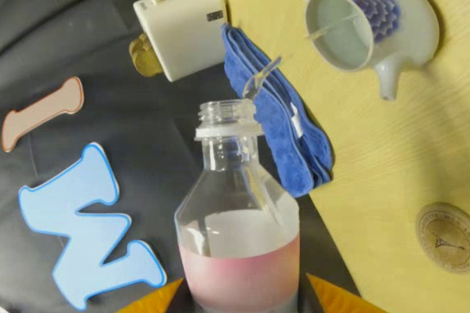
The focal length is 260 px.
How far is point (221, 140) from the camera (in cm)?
10.6
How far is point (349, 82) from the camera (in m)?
0.259
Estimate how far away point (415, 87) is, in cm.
17.7
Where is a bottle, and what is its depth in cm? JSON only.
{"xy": [239, 211], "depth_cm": 10.1}
